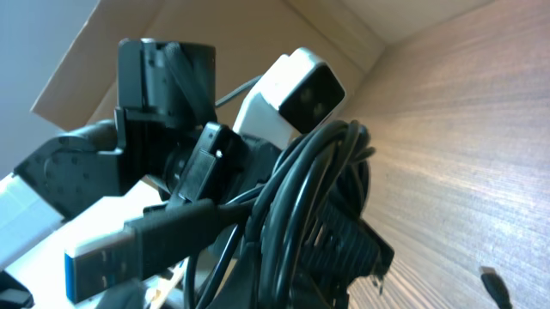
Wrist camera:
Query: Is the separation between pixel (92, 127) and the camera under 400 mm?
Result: yes
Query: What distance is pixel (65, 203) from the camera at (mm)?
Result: About 217 mm from the camera.
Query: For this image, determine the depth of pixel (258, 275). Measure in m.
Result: That's 0.075 m.
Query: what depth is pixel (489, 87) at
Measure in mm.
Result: About 415 mm.
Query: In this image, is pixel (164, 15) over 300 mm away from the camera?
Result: yes
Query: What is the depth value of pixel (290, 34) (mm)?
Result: Around 829 mm.
